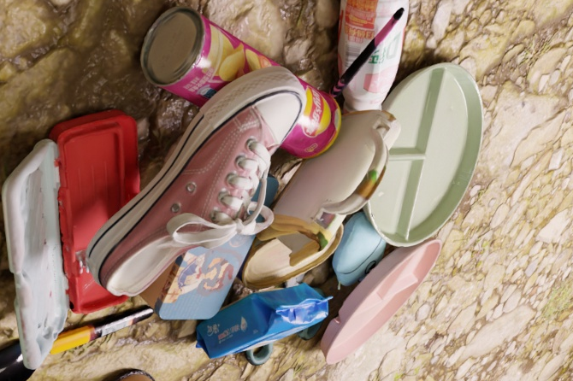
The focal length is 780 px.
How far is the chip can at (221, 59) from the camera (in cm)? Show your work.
Edges: (146, 34), (338, 131)
True span across the line of sight ~ 19.5 cm
Apparent span = sqrt((338 - 146)**2 + (131 - 34)**2) = 215 px
Depth = focal length * true span / apparent span = 780 * 19.5 / 215 = 70.7 cm
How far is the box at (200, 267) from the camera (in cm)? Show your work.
Edges: (152, 308), (278, 181)
True span across the line of sight ~ 17.8 cm
Apparent span = sqrt((278 - 152)**2 + (308 - 181)**2) = 179 px
Depth = focal length * true span / apparent span = 780 * 17.8 / 179 = 77.6 cm
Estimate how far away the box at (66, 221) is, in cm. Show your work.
Edges: (123, 113), (32, 369)
True span across the line of sight ~ 23.3 cm
Apparent span = sqrt((123 - 32)**2 + (369 - 113)**2) = 272 px
Depth = focal length * true span / apparent span = 780 * 23.3 / 272 = 66.8 cm
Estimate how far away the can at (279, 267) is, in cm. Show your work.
Edges: (241, 272), (338, 245)
True span across the line of sight ~ 11.4 cm
Apparent span = sqrt((338 - 241)**2 + (272 - 245)**2) = 101 px
Depth = focal length * true span / apparent span = 780 * 11.4 / 101 = 88.0 cm
